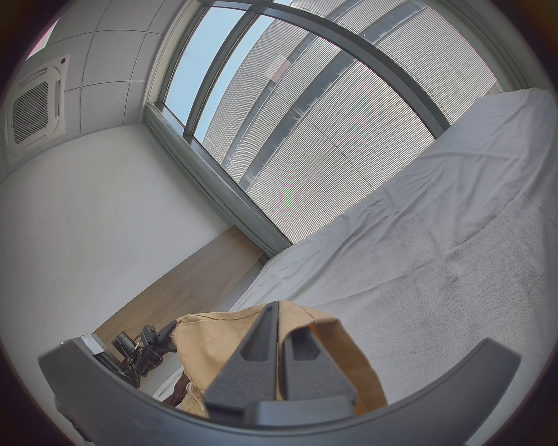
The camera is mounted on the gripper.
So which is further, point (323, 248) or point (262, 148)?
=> Point (262, 148), I'd say.
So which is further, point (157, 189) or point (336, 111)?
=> Point (157, 189), I'd say.
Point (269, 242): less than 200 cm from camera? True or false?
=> True
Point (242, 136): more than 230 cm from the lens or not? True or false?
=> False
